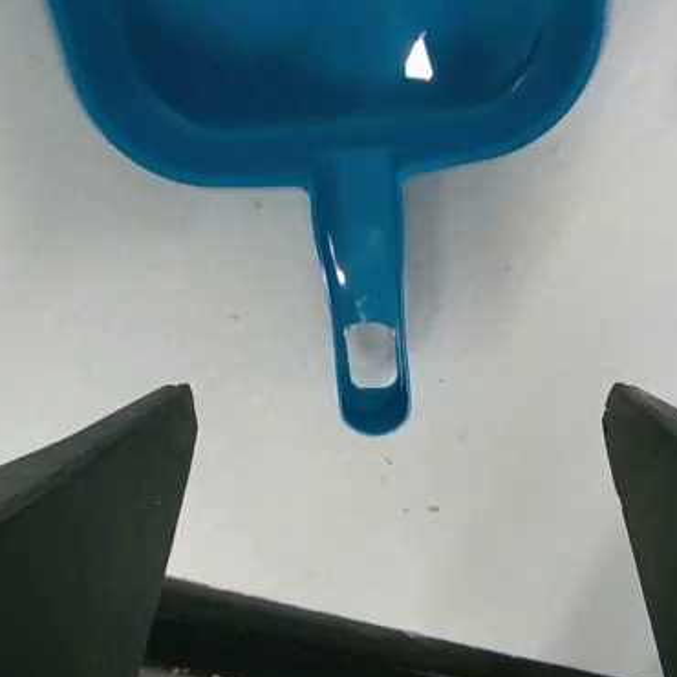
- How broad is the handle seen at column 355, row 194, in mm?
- 18 mm
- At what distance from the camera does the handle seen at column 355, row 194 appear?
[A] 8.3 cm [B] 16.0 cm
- [B] 16.0 cm
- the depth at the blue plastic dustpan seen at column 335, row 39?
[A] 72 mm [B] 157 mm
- [B] 157 mm
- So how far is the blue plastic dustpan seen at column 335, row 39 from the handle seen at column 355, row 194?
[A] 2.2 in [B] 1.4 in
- [B] 1.4 in
